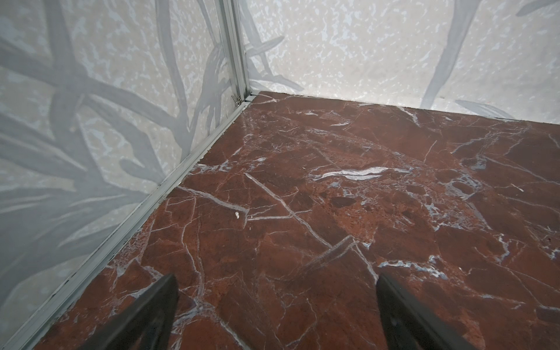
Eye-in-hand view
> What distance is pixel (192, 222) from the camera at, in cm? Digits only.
22.1
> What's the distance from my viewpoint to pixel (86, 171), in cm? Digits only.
23.5
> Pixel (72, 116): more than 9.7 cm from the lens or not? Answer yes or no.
Yes.
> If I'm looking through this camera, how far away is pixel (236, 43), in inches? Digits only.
16.1
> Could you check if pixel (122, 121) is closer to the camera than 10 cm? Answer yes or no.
No.
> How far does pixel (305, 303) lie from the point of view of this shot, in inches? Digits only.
6.4
